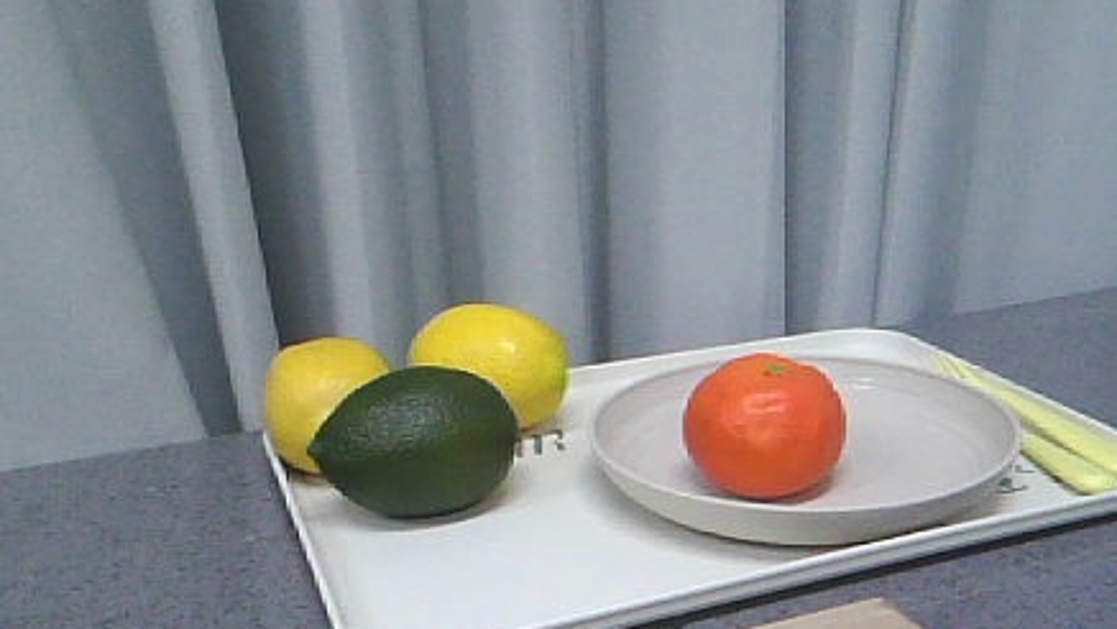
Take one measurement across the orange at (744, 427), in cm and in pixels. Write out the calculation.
Real span ≈ 7.0 cm
Endpoints: (683, 427), (844, 427)
Apparent span = 844 − 683 = 161 px
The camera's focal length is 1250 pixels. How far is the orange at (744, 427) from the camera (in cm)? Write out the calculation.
Distance = focal length × real span / apparent span = 1250 × 7.0 / 161 = 54.3 cm
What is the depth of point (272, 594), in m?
0.50
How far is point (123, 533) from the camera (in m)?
0.55
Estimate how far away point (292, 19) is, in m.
0.63
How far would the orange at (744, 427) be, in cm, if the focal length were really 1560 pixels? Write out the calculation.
Distance = focal length × real span / apparent span = 1560 × 7.0 / 161 = 67.8 cm
